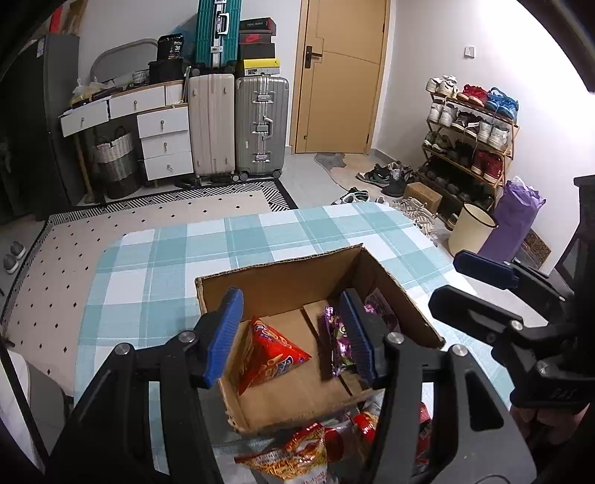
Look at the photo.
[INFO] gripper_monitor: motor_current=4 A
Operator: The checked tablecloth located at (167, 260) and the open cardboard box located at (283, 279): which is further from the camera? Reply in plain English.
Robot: Between the checked tablecloth located at (167, 260) and the open cardboard box located at (283, 279), the more distant from the lens is the checked tablecloth.
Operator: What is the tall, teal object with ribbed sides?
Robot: A suitcase.
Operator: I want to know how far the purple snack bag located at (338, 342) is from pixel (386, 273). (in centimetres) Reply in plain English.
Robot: The straight-line distance between the purple snack bag located at (338, 342) and pixel (386, 273) is 9.6 centimeters.
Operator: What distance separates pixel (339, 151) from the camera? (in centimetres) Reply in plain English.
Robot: Looking through the camera, pixel (339, 151) is about 230.8 centimeters away.
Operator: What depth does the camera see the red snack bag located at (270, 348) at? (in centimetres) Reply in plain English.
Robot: The camera is separated from the red snack bag located at (270, 348) by 19.5 centimeters.
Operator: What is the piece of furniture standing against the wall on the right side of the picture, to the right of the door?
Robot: It is a shoe rack filled with shoes.
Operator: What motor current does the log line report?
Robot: 4 A
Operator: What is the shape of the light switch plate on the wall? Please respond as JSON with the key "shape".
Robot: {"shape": "rectangular"}
